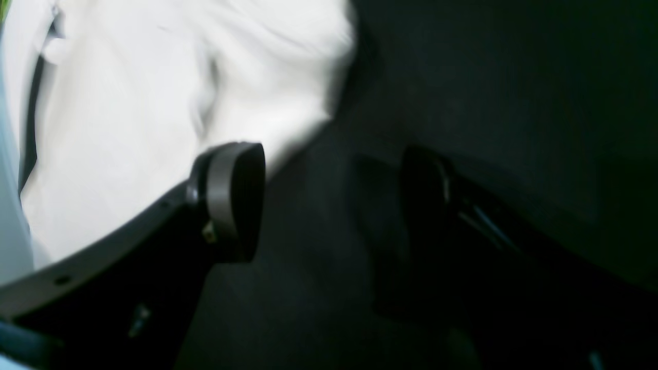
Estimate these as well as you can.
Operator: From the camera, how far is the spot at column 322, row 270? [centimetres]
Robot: 18.1 centimetres
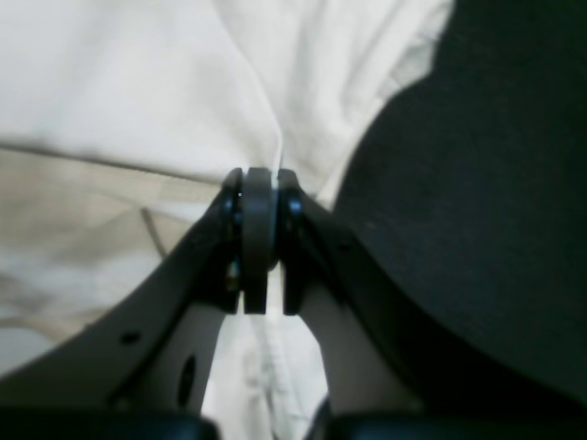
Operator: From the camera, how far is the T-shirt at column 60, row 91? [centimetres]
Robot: 12.2 centimetres
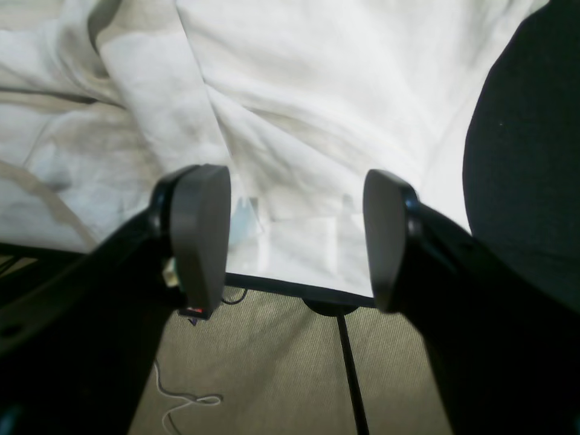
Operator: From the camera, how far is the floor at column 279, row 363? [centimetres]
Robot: 105.3 centimetres
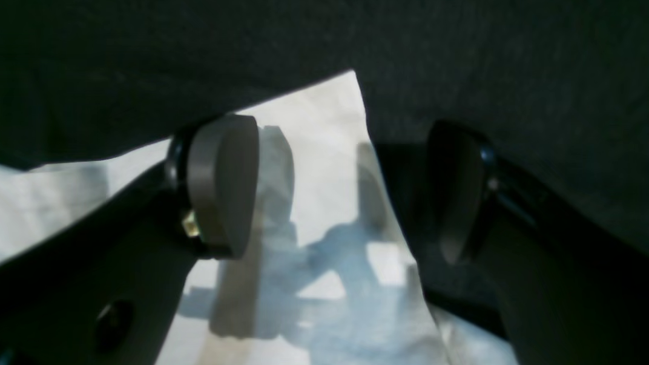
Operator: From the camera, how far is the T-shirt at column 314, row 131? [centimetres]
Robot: 13.8 centimetres
